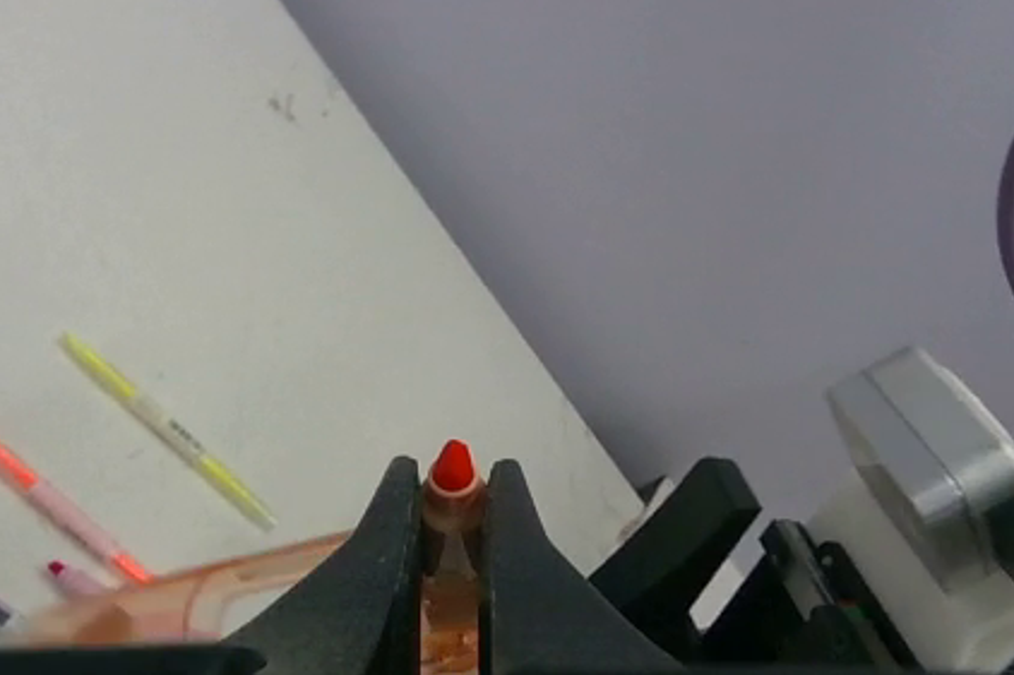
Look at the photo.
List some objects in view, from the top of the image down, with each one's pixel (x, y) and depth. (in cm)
- yellow highlighter: [109, 378]; 46.8 cm
- pink pen: [68, 580]; 40.2 cm

